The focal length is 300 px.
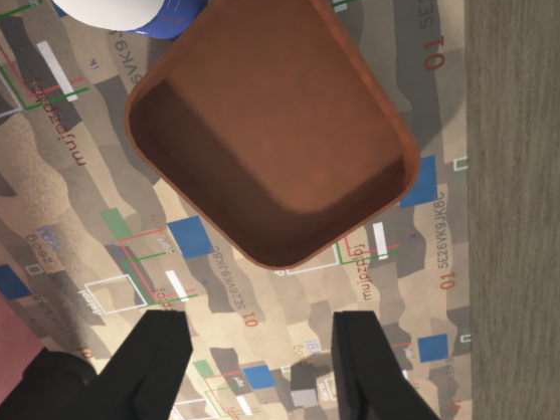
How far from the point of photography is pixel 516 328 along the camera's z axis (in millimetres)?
1332

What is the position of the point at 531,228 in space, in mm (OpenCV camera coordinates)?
(940, 69, 1114)

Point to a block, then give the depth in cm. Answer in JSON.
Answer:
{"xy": [304, 385], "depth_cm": 37.7}

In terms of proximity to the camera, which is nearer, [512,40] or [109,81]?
[109,81]

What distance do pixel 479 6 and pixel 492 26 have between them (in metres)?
0.068

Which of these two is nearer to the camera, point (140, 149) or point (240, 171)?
point (140, 149)

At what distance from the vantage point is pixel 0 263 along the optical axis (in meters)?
0.348

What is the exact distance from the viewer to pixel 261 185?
0.291m

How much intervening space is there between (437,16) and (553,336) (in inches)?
68.45

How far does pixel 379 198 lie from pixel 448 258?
0.398 ft

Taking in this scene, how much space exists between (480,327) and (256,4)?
159.1cm

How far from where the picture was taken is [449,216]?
0.986 feet

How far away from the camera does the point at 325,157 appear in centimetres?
27.6

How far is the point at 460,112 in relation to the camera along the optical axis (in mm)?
257

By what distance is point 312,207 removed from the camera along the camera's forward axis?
0.981ft

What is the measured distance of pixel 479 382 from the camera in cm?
150.0

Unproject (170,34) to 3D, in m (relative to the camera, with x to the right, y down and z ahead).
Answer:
(-0.072, -0.115, 0.202)

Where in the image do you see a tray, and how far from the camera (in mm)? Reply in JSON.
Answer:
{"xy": [272, 123], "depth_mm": 265}
